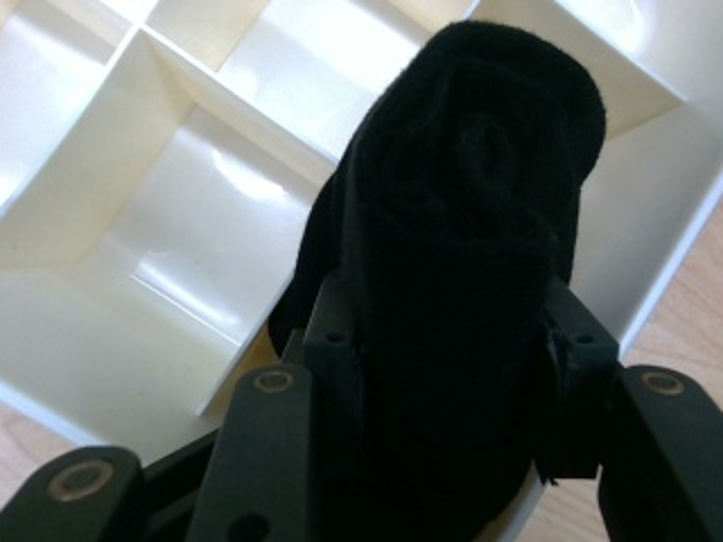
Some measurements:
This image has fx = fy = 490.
distance camera the point at (68, 55)
A: 0.021 m B: 0.041 m C: 0.079 m D: 0.152 m
D
The point at (105, 186) nearer to the lens than the point at (150, 405)?
A: No B: Yes
A
What's the range from the camera to the point at (193, 37)?
A: 0.419 m B: 0.130 m C: 0.751 m D: 0.234 m
B
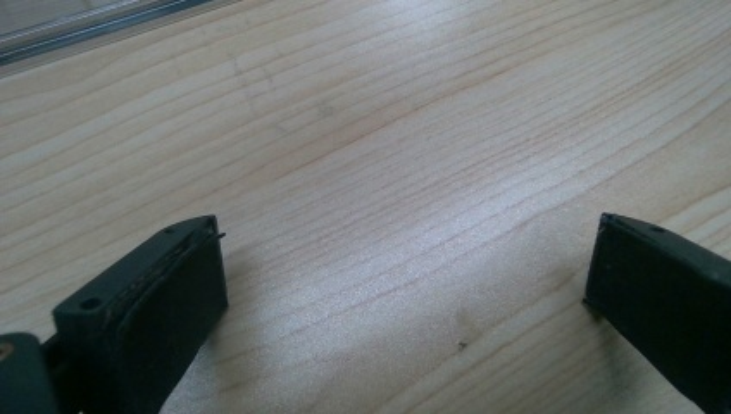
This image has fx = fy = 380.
distance camera the point at (347, 242)
A: 0.103 m B: 0.311 m C: 0.179 m D: 0.060 m
A
The point at (562, 47) nearer to the lens than the point at (454, 219)?
A: Yes B: No
B
What's the range from the camera to the point at (597, 218)?
A: 0.222 m B: 0.105 m C: 0.991 m D: 0.469 m
B
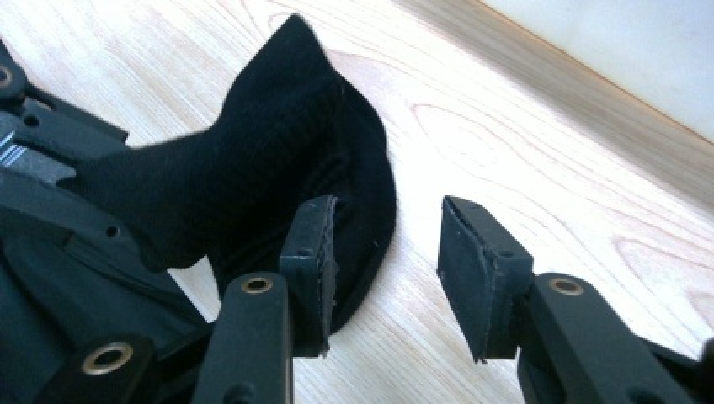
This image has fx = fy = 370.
distance camera the point at (662, 295)
A: 0.060 m B: 0.028 m C: 0.128 m
C
The point at (480, 81) nearer to the lens than the point at (622, 64)?
A: No B: Yes
A
What's the range from the camera to the point at (447, 349)?
A: 0.200 m B: 0.135 m C: 0.294 m
B
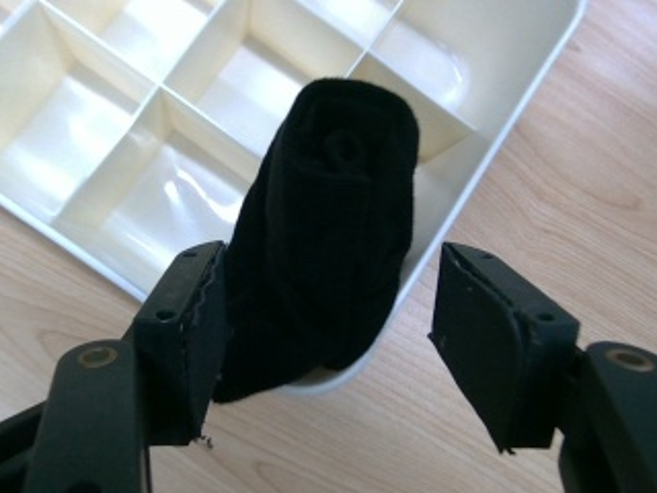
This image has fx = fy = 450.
distance camera the point at (341, 415)
A: 1.117 m B: 0.218 m C: 0.376 m D: 0.648 m
B
The point at (631, 268) nearer to the lens than the point at (446, 153)?
A: Yes B: No
B
What's the range from the camera to the point at (308, 52)?
A: 0.409 m B: 0.208 m C: 0.804 m D: 0.106 m
B
